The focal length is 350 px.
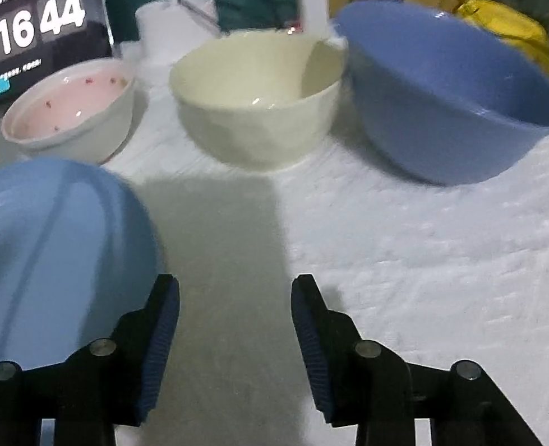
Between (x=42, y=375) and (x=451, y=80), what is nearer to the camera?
(x=42, y=375)

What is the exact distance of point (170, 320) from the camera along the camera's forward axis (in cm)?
10.2

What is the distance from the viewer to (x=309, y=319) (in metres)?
0.096

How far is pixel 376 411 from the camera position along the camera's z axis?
61 millimetres

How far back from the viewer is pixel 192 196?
0.741ft

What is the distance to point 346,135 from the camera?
25.8cm

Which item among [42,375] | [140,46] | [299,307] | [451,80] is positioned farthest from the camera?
[140,46]

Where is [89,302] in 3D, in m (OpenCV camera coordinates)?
(-0.099, 0.046, 0.166)

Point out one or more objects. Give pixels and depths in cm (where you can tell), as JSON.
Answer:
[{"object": "cream bowl", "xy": [255, 101]}, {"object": "pink bowl", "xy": [70, 105], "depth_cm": 26.7}, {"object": "blue plate", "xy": [26, 274], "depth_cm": 17.4}, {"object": "big blue bowl", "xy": [447, 94]}, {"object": "white cloth", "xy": [464, 274], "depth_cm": 17.8}]

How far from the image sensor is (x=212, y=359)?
0.158 meters

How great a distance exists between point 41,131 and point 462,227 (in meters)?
0.341

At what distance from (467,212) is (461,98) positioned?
10.6 cm

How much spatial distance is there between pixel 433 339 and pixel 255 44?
239mm

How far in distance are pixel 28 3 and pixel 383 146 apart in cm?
42.2

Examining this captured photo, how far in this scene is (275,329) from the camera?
168 mm

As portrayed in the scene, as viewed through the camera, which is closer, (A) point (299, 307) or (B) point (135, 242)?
(A) point (299, 307)

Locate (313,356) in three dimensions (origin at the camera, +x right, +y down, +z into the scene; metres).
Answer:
(0.011, 0.036, 0.089)

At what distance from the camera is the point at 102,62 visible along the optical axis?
259 mm
